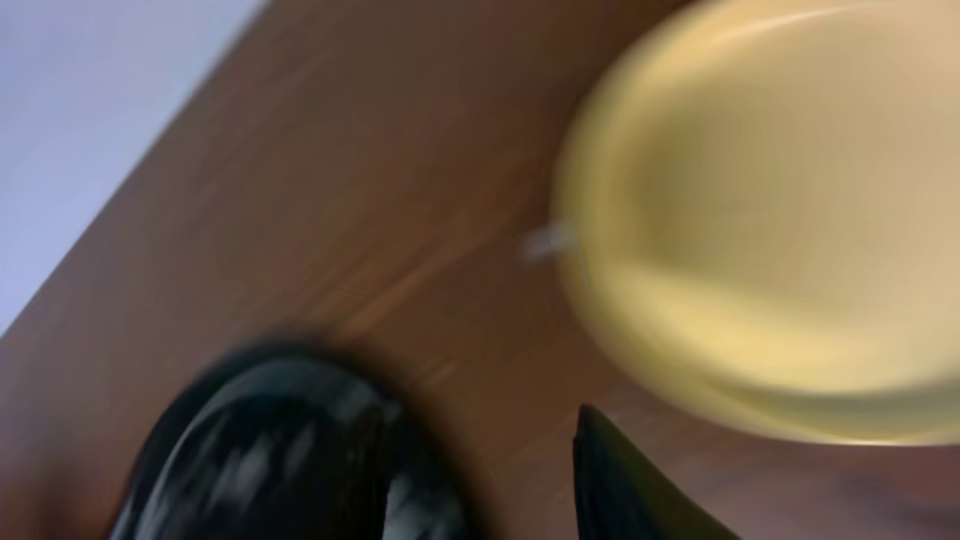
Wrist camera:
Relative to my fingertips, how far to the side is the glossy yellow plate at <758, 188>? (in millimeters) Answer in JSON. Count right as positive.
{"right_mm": 126}

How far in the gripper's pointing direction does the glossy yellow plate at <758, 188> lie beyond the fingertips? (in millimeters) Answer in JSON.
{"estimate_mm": 142}

